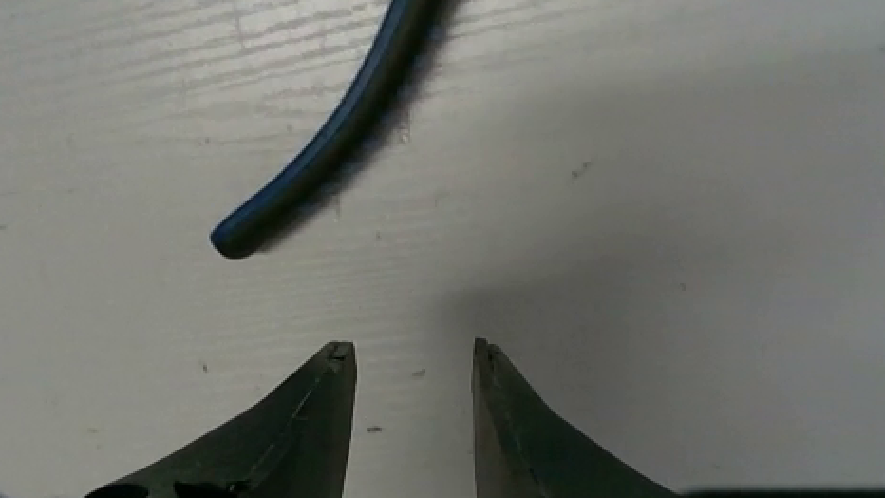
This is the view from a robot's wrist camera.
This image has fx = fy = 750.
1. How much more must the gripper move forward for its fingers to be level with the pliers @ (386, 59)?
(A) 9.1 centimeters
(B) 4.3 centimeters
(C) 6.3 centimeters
C
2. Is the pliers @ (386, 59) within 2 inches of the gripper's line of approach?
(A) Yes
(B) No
A
